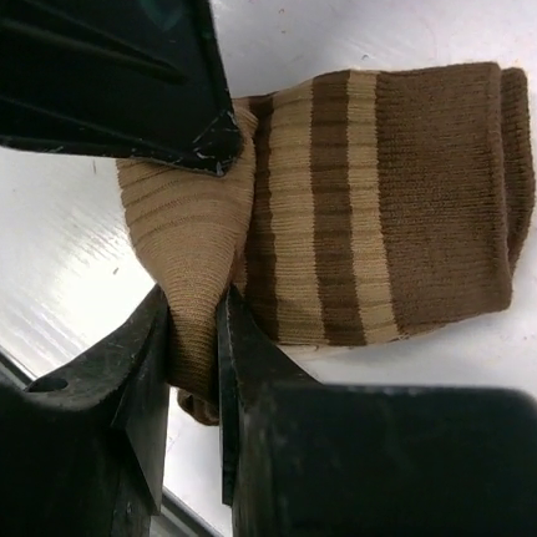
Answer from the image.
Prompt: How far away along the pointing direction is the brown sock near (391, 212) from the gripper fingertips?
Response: The brown sock near (391, 212): 1.0 centimeters.

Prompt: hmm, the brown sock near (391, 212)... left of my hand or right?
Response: Right, that's it.

